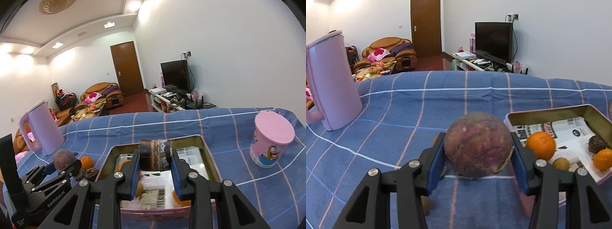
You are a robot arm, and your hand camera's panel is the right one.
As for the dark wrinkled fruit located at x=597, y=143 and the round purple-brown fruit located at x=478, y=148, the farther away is the dark wrinkled fruit.
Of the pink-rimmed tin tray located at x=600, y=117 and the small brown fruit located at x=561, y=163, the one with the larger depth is the pink-rimmed tin tray.
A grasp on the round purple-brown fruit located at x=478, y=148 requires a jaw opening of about 5 cm.
